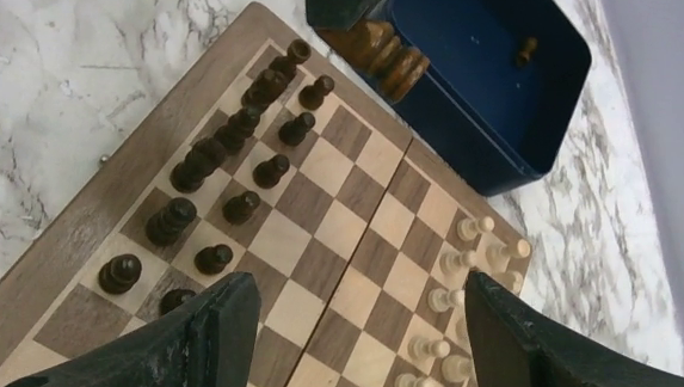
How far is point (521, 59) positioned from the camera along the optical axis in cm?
50.7

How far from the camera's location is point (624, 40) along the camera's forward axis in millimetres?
640

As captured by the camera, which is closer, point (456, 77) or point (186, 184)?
point (186, 184)

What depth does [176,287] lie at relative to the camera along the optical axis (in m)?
0.273

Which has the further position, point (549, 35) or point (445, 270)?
point (549, 35)

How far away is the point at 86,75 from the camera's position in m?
0.305

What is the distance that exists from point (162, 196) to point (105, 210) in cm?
2.9

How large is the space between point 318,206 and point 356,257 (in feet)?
0.134

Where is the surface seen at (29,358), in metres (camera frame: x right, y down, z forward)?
(-0.138, 0.073, 0.234)

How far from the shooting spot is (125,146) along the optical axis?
0.281 meters

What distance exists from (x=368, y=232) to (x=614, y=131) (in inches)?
15.59

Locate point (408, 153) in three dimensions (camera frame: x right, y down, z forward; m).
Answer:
(0.049, -0.029, 0.377)

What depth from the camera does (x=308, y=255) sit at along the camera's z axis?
0.315 meters

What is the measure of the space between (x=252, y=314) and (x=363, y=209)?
211 millimetres

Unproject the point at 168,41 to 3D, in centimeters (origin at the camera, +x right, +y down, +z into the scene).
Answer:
(-10.7, -9.5, 33.5)

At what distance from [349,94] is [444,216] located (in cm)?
11.2

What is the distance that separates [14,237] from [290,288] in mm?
142

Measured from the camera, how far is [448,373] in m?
0.337

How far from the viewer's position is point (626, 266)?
1.728 feet

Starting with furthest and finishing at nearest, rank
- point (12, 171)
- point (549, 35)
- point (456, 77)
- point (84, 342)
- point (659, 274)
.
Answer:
1. point (659, 274)
2. point (549, 35)
3. point (456, 77)
4. point (12, 171)
5. point (84, 342)

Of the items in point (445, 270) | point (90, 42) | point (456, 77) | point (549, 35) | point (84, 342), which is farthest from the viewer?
point (549, 35)

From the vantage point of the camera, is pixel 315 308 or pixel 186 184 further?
pixel 315 308

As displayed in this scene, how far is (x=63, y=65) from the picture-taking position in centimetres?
30.1
